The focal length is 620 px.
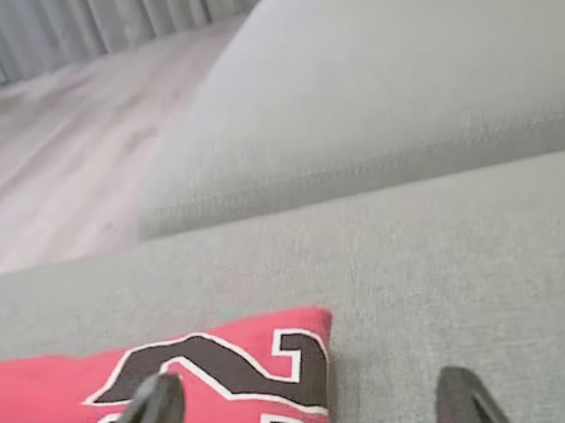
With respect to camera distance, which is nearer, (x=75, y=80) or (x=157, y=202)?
(x=157, y=202)

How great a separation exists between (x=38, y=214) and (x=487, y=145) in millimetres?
1465

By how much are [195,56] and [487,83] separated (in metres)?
2.538

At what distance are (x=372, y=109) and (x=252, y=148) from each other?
4.35 inches

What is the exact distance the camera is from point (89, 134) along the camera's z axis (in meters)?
2.298

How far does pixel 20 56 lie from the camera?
12.664ft

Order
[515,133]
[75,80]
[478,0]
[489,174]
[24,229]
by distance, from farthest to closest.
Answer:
[75,80] → [24,229] → [478,0] → [515,133] → [489,174]

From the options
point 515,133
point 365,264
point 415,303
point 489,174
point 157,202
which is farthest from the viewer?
point 157,202

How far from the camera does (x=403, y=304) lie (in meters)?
0.250

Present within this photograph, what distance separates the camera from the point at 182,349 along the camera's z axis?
0.207 metres

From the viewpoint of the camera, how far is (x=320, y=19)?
88.9 cm

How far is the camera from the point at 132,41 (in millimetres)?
3767

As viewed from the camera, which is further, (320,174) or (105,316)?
(320,174)

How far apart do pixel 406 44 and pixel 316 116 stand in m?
0.149

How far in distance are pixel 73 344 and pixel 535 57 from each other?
17.79 inches

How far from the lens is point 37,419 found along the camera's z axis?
0.184m

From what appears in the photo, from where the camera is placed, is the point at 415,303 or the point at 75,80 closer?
the point at 415,303

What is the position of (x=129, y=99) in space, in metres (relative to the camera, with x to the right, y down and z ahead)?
(-0.599, -0.428, 2.613)

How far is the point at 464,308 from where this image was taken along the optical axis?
0.235 metres

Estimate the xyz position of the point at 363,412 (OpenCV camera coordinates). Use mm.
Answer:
(27, 67, 201)

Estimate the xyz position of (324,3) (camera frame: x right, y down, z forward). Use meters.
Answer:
(0.062, -0.295, 0.981)

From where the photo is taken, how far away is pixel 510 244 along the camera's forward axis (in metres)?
0.271

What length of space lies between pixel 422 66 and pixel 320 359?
453 mm
